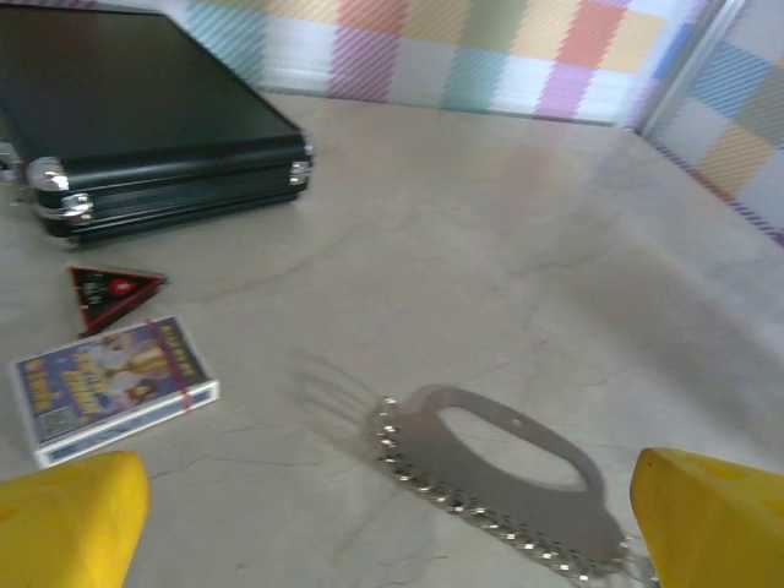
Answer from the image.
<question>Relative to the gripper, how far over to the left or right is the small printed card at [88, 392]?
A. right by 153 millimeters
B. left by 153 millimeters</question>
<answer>B. left by 153 millimeters</answer>
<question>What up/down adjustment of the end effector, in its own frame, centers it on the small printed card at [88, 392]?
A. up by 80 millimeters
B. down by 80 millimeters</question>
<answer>B. down by 80 millimeters</answer>
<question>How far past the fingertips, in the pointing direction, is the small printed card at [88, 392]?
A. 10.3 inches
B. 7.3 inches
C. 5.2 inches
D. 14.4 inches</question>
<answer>C. 5.2 inches</answer>
